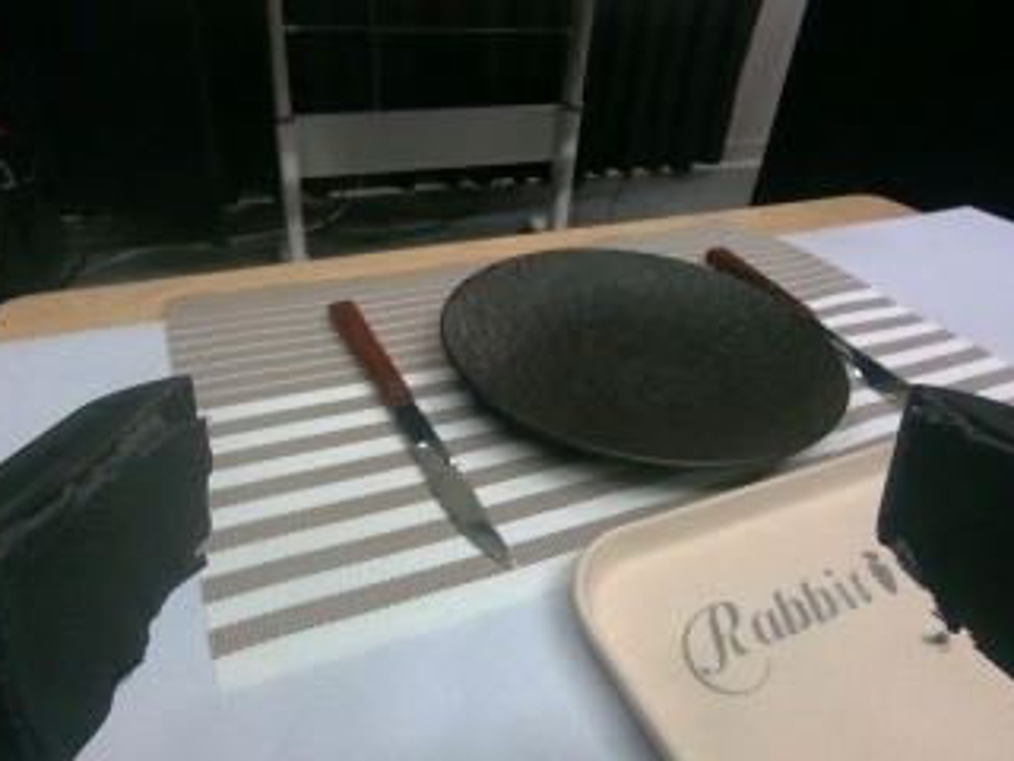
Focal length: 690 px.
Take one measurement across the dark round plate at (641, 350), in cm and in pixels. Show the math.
Real size ≈ 20.3 cm
Opposite edges: (440, 318), (847, 399)
Size in the image = √((847 - 440)² + (399 - 318)²) = 415 px
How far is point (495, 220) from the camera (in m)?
2.17
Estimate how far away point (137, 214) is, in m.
1.74
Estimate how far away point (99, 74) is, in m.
1.54
